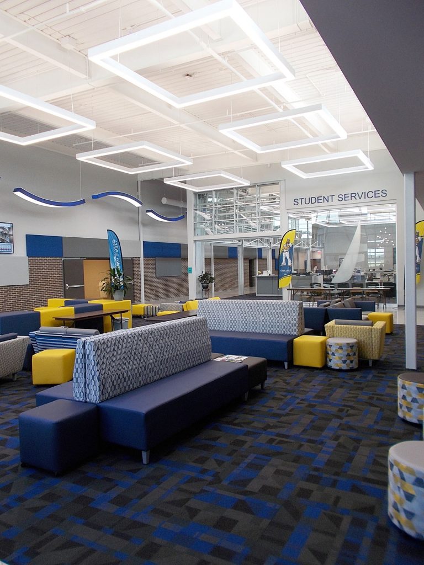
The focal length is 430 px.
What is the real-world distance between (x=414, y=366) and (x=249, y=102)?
23.6 feet

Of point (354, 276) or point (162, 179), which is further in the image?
point (162, 179)

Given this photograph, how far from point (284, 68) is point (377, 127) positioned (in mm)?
1963

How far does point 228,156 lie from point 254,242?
4.66m

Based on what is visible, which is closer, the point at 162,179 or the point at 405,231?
the point at 405,231

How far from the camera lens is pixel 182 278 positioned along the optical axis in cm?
2156

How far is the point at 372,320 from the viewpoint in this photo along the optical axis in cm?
937

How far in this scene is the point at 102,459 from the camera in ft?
12.1

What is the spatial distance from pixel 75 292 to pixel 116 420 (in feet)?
40.7

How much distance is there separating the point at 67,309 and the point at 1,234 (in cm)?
491

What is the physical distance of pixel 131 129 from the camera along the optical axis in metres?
12.6

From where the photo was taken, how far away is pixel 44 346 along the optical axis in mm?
6664

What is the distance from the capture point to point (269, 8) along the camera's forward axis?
668 centimetres

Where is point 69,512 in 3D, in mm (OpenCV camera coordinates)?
(-947, 1532, 2898)

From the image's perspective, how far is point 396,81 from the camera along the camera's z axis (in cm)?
307

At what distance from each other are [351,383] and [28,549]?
14.5 feet

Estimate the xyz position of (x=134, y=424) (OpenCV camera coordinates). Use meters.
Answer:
(-0.63, 1.15, 3.54)

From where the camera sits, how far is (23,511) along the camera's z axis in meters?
2.92

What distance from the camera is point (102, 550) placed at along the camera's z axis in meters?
2.51

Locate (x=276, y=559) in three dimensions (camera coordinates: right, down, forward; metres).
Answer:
(0.36, 1.53, 2.40)

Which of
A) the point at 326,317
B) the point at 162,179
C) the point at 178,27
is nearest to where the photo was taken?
the point at 178,27

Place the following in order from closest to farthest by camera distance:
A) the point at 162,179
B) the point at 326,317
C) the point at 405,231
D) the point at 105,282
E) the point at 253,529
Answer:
the point at 253,529 → the point at 405,231 → the point at 326,317 → the point at 105,282 → the point at 162,179

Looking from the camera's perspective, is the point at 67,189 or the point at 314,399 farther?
the point at 67,189
